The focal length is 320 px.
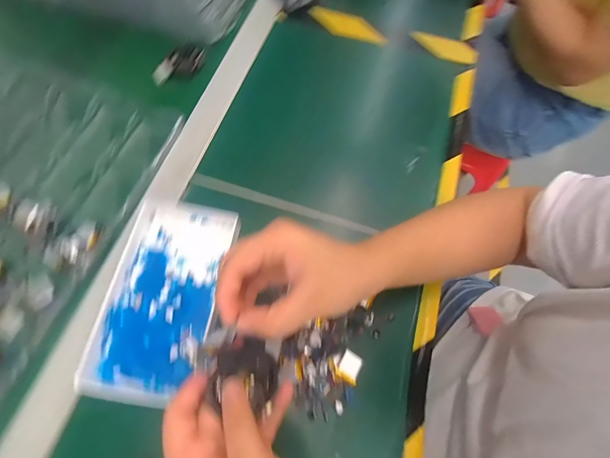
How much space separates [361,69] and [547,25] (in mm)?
291

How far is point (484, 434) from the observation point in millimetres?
289

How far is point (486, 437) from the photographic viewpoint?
0.937 ft

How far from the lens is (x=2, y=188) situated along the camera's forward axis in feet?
1.172

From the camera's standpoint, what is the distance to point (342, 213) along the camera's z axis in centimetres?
94.2

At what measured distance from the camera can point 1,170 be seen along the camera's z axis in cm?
36.6

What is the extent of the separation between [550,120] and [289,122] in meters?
0.562

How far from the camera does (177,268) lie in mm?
322

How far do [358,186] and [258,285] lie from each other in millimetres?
658

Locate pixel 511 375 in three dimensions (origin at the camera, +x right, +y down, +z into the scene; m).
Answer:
(0.181, 0.128, 0.278)

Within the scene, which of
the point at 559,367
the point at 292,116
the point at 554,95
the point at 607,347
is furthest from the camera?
the point at 292,116

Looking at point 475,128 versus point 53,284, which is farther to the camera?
point 475,128

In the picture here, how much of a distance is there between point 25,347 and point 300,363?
255 mm

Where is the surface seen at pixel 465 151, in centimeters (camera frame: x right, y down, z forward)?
(41.3, -19.9, 81.2)

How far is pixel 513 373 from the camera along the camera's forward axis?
0.275 meters

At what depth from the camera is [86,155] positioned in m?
0.374

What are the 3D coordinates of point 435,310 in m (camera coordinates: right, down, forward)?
(0.132, 0.083, 0.320)

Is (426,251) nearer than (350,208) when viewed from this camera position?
Yes

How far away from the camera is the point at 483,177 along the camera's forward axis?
87.8 cm

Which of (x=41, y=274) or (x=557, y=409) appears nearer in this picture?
(x=557, y=409)

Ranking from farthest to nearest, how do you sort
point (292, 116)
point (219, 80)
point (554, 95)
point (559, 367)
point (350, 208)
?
point (350, 208) > point (292, 116) > point (554, 95) > point (219, 80) > point (559, 367)

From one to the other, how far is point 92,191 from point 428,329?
39.5 centimetres

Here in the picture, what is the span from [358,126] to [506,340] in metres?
0.562
